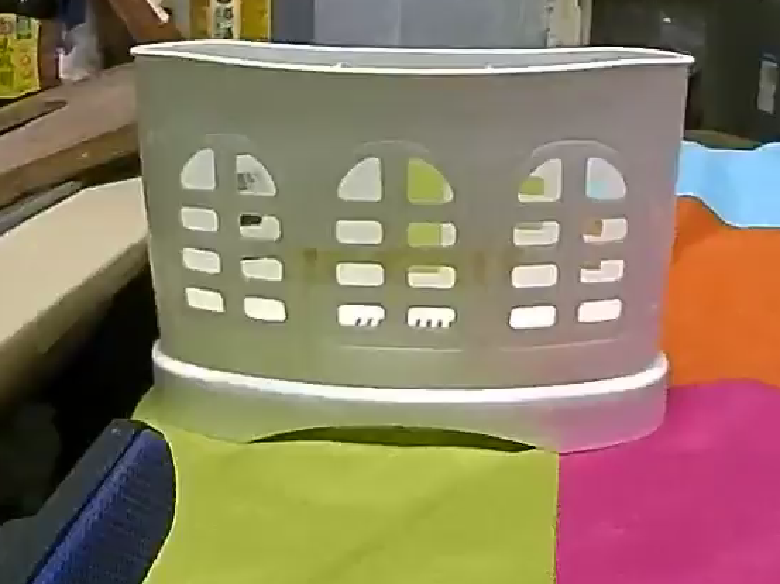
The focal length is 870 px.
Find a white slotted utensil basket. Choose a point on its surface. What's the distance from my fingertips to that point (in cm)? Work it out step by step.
Where the fingertips would meet: at (514, 411), depth ≈ 13.1 cm
White slotted utensil basket: at (409, 236), depth ≈ 25.9 cm
Forward = object depth − fingertip depth = 25.9 − 13.1 = 12.8 cm
Right of the fingertips ≈ -3.2 cm
Down from the fingertips ≈ -1.9 cm
Straight-line distance = √(forward² + right² + down²) = √(12.8² + (-3.2)² + (-1.9)²) = 13.3 cm
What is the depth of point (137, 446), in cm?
9.9
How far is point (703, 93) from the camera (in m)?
1.763
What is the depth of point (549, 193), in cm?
26.2
